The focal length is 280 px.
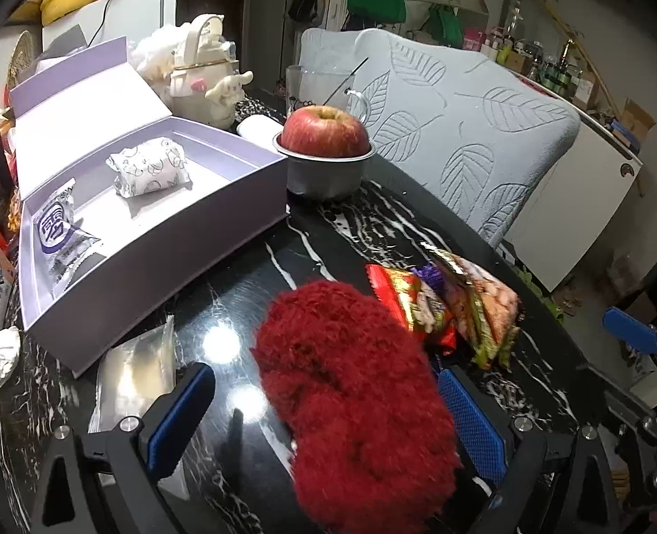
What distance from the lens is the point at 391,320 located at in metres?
0.10

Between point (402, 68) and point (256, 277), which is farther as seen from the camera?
point (402, 68)

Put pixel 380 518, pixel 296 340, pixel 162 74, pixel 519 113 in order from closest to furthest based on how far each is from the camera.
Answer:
1. pixel 380 518
2. pixel 296 340
3. pixel 519 113
4. pixel 162 74

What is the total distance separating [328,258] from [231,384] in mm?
117

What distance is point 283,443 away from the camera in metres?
0.12

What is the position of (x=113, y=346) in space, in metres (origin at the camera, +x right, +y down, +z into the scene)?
(-0.145, 0.051, 0.138)

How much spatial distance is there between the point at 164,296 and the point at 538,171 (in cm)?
45.9

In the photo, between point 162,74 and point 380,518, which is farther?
point 162,74

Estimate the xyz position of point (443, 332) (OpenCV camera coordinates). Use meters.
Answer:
(0.070, 0.039, 0.153)

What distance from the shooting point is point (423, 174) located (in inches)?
16.60

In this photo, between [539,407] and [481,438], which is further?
[539,407]

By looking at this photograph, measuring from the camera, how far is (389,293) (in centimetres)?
14.1

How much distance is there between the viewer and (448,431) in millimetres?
69

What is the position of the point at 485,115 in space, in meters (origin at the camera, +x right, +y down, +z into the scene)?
(0.246, -0.243, 0.336)

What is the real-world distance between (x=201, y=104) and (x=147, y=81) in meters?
0.16

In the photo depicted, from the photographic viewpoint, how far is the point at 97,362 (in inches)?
5.04

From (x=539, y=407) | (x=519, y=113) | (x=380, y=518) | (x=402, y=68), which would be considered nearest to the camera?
(x=380, y=518)

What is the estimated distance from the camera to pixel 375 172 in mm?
320

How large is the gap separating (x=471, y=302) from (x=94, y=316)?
0.22 metres

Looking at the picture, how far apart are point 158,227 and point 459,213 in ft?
1.31

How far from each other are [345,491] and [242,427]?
0.08m

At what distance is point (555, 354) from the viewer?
175 mm

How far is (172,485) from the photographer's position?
92mm
